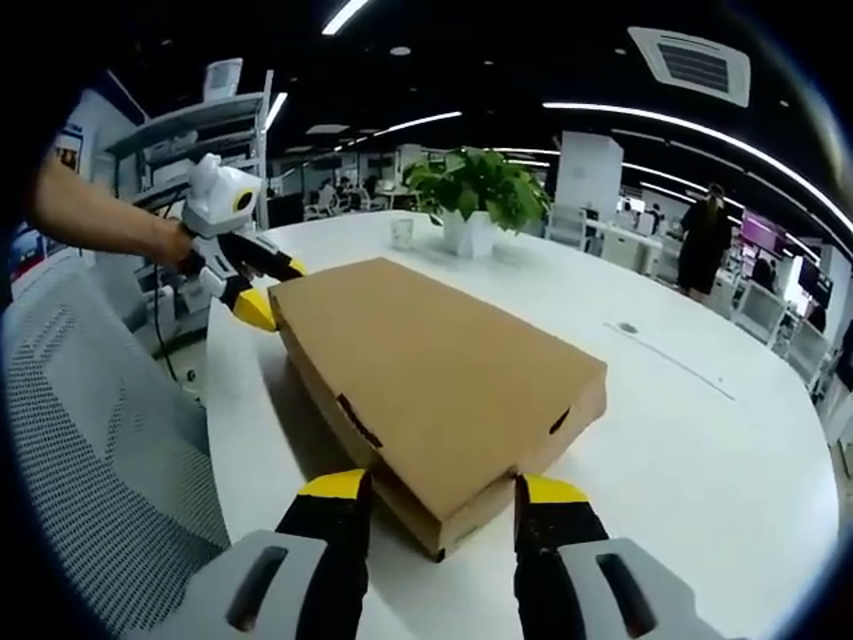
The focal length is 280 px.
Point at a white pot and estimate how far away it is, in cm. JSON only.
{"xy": [469, 239], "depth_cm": 68.5}
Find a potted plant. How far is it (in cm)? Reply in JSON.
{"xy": [481, 194], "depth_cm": 58.3}
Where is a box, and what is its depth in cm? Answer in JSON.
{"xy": [448, 396], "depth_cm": 13.6}
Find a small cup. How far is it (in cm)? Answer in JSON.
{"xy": [401, 227], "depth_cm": 74.5}
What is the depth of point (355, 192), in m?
5.280
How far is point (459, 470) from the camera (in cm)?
10.2
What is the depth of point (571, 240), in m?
2.850
